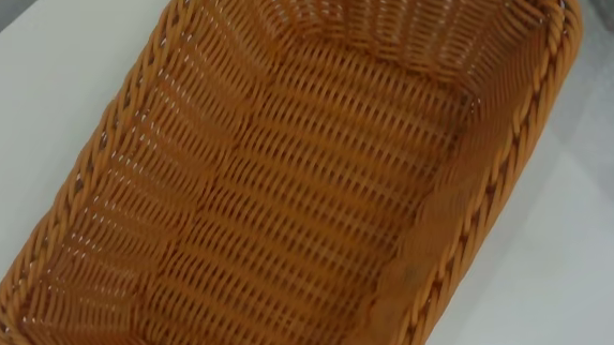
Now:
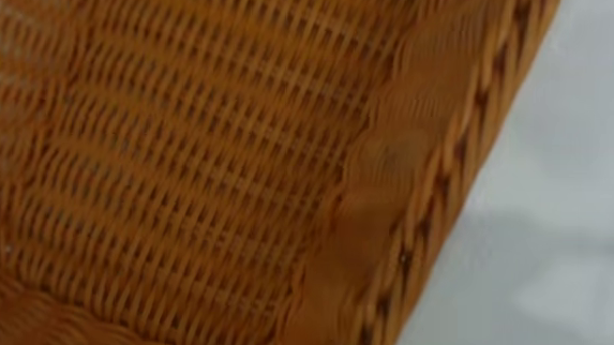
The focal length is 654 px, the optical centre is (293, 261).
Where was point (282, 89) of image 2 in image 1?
[340, 226]
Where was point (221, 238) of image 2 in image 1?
[288, 322]
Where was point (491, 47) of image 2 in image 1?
[470, 210]
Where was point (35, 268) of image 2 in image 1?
[156, 332]
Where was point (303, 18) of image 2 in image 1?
[358, 182]
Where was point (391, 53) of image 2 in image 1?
[416, 209]
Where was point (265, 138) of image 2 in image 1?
[325, 257]
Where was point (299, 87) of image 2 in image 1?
[351, 226]
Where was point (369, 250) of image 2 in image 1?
[389, 326]
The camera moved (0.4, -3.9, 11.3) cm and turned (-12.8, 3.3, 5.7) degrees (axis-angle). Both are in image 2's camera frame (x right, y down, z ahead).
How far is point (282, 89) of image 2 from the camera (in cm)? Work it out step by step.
Match in image 1: (340, 226)
Lens distortion: small
With the camera's turn undone = (340, 226) rotated by (12.8, -3.3, -5.7) degrees = (292, 73)
Disparity in y = 73 - 89 = -16 px
Pixels from centre = 73 - 261 = -188 px
Depth = (focal length · move down - pixels from centre · move ahead) / disparity = (654 · (-3.9) - (-188) · 11.3) / (-16) = (-2550.6 - (-2124.4)) / (-16) = -426.2 / (-16) = 26.6 cm
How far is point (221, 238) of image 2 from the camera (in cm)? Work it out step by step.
Match in image 1: (288, 322)
Lens distortion: small
With the camera's turn undone = (288, 322) rotated by (12.8, -3.3, -5.7) degrees = (249, 178)
Disparity in y = 178 - 238 = -60 px
Pixels from centre = 178 - 261 = -83 px
Depth = (focal length · move down - pixels from centre · move ahead) / disparity = (654 · (-3.9) - (-83) · 11.3) / (-60) = (-2550.6 - (-937.9)) / (-60) = -1612.7 / (-60) = 26.9 cm
